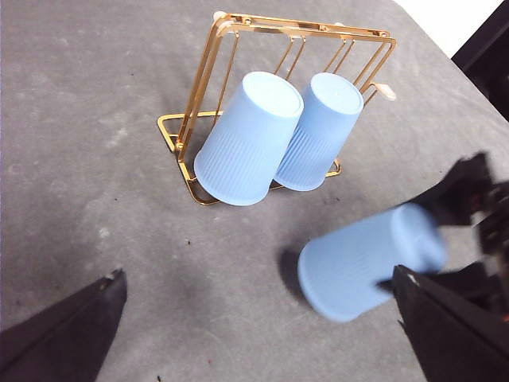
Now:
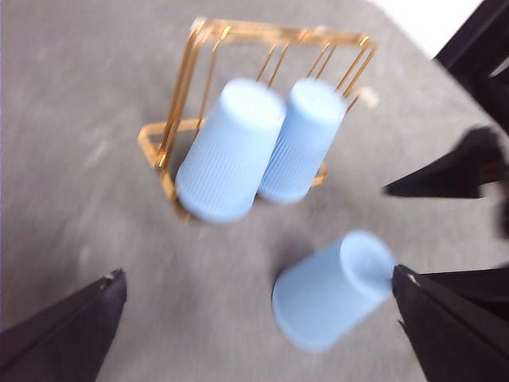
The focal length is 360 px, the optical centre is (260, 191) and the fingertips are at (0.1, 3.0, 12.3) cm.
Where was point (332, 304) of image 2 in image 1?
[352, 283]
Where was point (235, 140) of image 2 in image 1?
[254, 128]
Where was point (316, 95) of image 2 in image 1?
[334, 89]
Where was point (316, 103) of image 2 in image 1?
[333, 96]
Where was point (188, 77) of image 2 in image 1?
[210, 65]
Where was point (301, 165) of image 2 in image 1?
[318, 156]
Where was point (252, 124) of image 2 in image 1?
[271, 113]
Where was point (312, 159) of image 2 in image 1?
[328, 150]
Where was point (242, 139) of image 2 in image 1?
[261, 127]
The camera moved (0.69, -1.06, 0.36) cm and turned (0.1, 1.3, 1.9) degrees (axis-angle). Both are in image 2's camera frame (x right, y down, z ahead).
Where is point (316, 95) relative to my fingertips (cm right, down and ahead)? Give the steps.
In image 1: (334, 89)
Lens distortion: small
Corrected for the turn = (334, 89) rotated by (-0.1, -1.3, -1.9) degrees = (322, 88)
Parallax in y = 88 − 95 = -7 px, too small to triangulate
Estimated depth ≈ 34.6 cm
Right of the camera = (x − centre x) × depth / focal length = (316 − 260) × 34.6 / 360 = 5.4 cm
Down from the camera = (y − centre y) × depth / focal length = (95 − 191) × 34.6 / 360 = -9.2 cm
Offset = (right, down, depth) − fingertips = (5.4, -9.2, 34.6) − (0.1, 3.0, 12.3) = (5.3, -12.2, 22.3) cm
Between the fingers? no
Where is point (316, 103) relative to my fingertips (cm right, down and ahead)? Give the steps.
In image 1: (333, 96)
Lens distortion: small
Corrected for the turn = (333, 96) rotated by (-0.1, -1.3, -1.9) degrees = (321, 95)
Parallax in y = 95 − 103 = -8 px, too small to triangulate
Estimated depth ≈ 33.8 cm
Right of the camera = (x − centre x) × depth / focal length = (316 − 260) × 33.8 / 360 = 5.3 cm
Down from the camera = (y − centre y) × depth / focal length = (103 − 191) × 33.8 / 360 = -8.3 cm
Offset = (right, down, depth) − fingertips = (5.3, -8.3, 33.8) − (0.1, 3.0, 12.3) = (5.2, -11.3, 21.5) cm
Between the fingers? no
